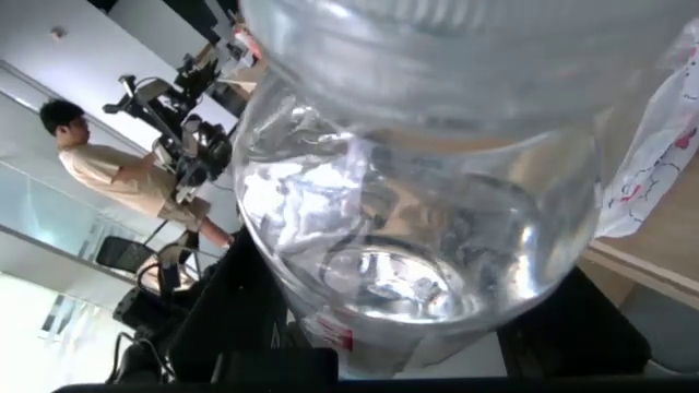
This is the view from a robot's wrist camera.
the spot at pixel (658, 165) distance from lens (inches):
18.4
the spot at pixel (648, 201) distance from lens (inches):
18.6
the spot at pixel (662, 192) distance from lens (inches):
18.8
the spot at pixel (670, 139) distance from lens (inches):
18.0
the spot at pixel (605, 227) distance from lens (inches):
18.4
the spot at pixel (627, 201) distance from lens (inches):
18.3
